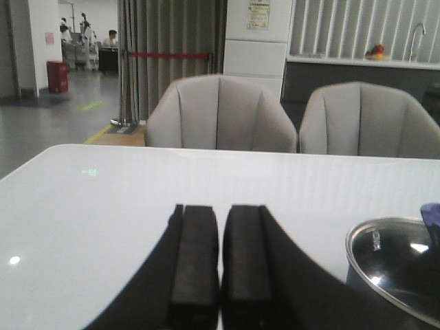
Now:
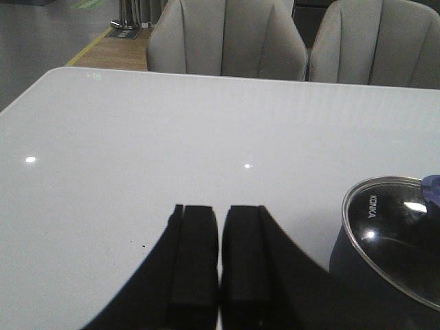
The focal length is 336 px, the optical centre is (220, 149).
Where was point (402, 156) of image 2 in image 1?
[400, 215]
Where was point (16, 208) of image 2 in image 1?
[4, 267]
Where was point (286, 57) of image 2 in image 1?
[277, 135]
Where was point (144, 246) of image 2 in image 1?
hidden
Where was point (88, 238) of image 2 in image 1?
[77, 296]
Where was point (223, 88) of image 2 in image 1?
[219, 159]
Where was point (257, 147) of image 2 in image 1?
hidden
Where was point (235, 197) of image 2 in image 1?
hidden
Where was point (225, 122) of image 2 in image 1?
[222, 187]
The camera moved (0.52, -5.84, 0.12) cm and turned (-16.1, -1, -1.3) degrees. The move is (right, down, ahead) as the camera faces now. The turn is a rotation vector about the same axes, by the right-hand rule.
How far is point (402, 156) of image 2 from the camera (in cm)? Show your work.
Match in image 1: (400, 215)
Lens distortion: small
With the camera's turn undone = (400, 215) rotated by (16.1, 1, 1.3) degrees = (404, 124)
Shift in y = 124 - 156 = -32 px
Pixels from centre = 124 - 149 = -25 px
Depth = (focal length * move down - pixels from centre * move ahead) / shift = (336 * (-5.84) - (-25) * 0.12) / (-32) = (-1962.24 - (-3)) / (-32) = -1959.24 / (-32) = 61.2 cm
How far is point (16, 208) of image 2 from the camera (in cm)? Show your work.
Match in image 1: (4, 267)
Lens distortion: small
With the camera's turn undone = (4, 267) rotated by (16.1, 1, 1.3) degrees = (22, 163)
Shift in y = 163 - 208 = -45 px
Pixels from centre = 163 - 149 = 14 px
Depth = (focal length * move down - pixels from centre * move ahead) / shift = (336 * (-5.84) - 14 * 0.12) / (-45) = (-1962.24 - 1.68) / (-45) = -1963.92 / (-45) = 43.6 cm
